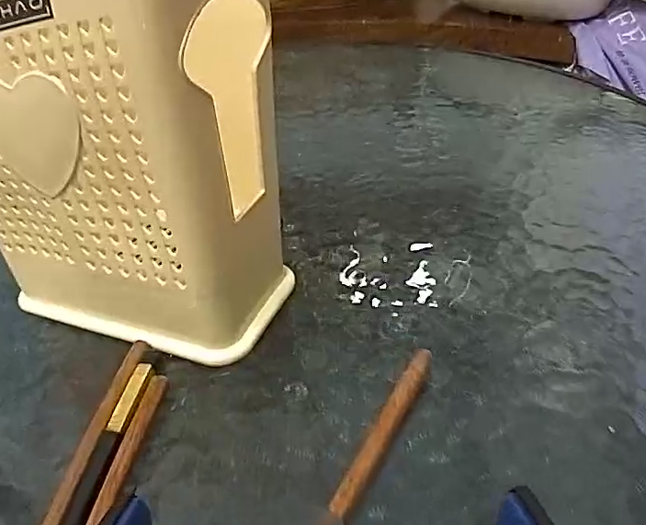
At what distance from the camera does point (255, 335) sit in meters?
0.220

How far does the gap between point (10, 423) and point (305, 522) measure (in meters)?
0.129

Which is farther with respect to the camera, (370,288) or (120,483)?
(370,288)

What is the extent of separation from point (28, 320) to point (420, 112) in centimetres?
30.6

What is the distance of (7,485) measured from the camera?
172 mm

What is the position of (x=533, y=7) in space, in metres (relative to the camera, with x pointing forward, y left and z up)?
(0.654, -0.271, 0.343)

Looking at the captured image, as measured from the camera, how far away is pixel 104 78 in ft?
0.492

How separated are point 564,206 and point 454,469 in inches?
7.32

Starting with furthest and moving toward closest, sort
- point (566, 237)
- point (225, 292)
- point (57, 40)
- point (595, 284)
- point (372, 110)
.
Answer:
point (372, 110), point (566, 237), point (595, 284), point (225, 292), point (57, 40)

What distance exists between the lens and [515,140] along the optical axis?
0.369m

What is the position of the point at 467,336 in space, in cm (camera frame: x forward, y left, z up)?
(21.9, -5.8, -2.8)

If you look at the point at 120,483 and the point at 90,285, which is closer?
the point at 120,483

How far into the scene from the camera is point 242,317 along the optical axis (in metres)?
0.218

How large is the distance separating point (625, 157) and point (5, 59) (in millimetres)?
364

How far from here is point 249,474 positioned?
6.82 inches

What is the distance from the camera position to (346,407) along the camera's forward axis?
0.194 meters

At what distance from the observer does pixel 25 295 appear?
253mm

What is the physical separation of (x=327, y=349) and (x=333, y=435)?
0.136ft

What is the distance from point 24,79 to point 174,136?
0.193ft

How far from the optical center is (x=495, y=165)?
0.338 m

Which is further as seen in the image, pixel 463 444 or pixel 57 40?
pixel 463 444

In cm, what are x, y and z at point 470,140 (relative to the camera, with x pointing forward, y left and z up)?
(36.9, -9.8, 8.5)

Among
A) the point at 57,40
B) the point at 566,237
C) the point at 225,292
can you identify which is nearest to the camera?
the point at 57,40
